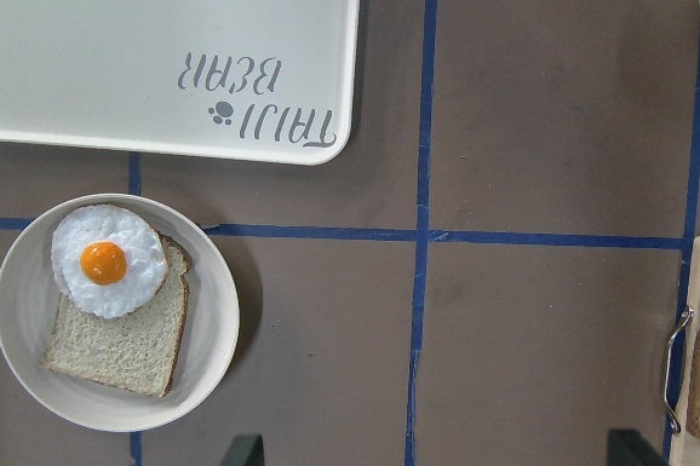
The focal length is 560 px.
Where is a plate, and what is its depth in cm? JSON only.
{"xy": [90, 404], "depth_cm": 47.3}
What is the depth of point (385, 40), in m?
0.468
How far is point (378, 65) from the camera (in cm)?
47.0
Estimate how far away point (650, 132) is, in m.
0.484
